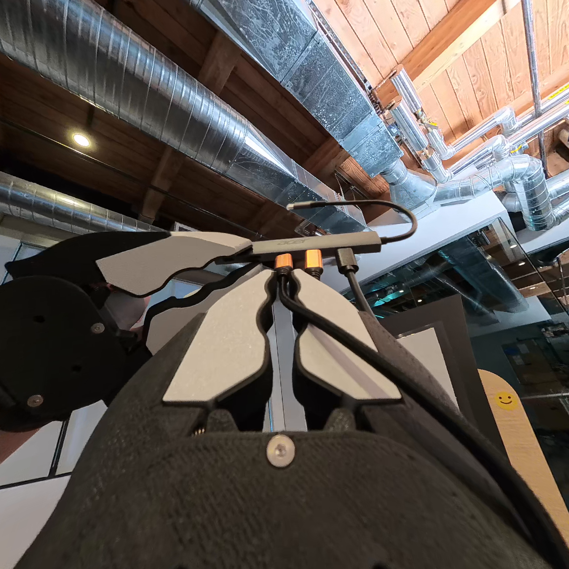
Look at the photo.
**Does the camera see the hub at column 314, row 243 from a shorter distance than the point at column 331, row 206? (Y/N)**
Y

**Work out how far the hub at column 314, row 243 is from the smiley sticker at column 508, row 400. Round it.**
around 0.4m

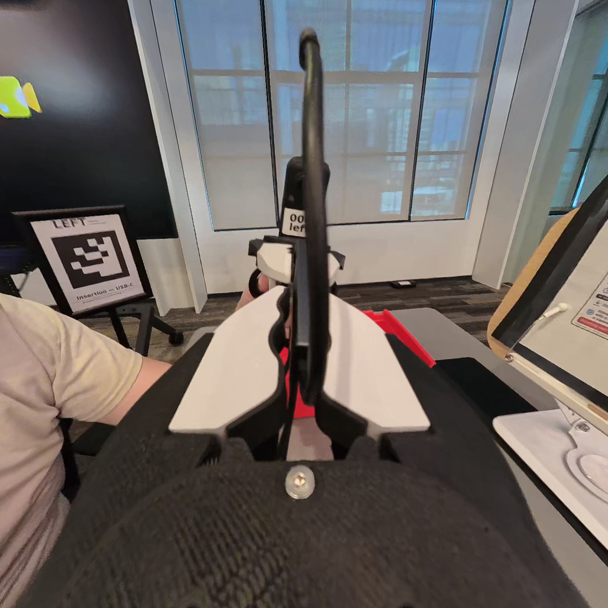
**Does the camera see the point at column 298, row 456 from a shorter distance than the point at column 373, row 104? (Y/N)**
Y

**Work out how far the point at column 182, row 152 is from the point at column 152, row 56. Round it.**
around 0.7m

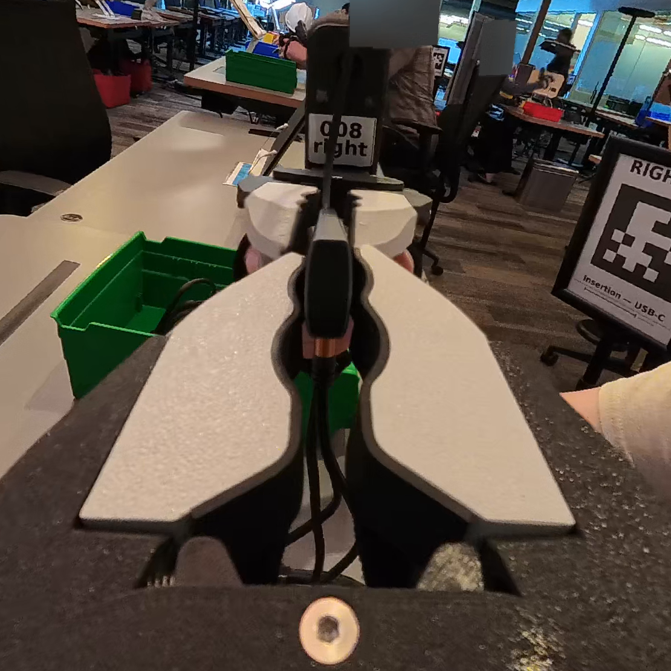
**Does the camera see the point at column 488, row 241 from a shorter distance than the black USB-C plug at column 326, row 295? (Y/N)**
N

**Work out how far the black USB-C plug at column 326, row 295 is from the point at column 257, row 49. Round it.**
around 2.5m

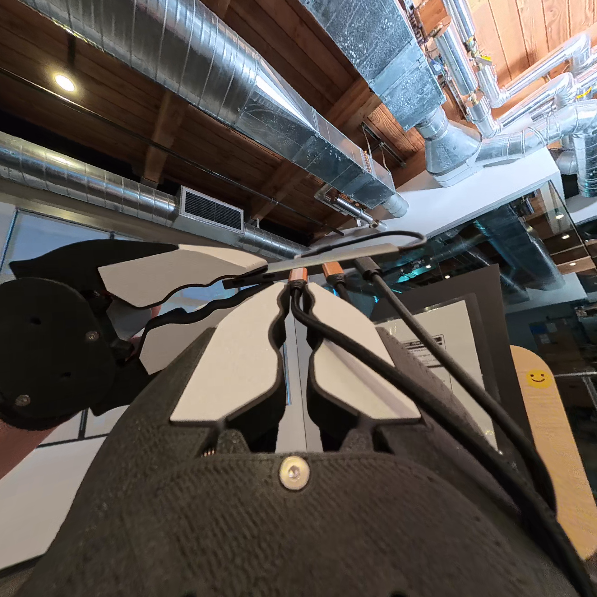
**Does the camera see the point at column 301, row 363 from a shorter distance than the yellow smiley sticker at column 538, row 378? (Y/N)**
N

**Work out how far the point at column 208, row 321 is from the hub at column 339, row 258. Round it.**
around 0.1m

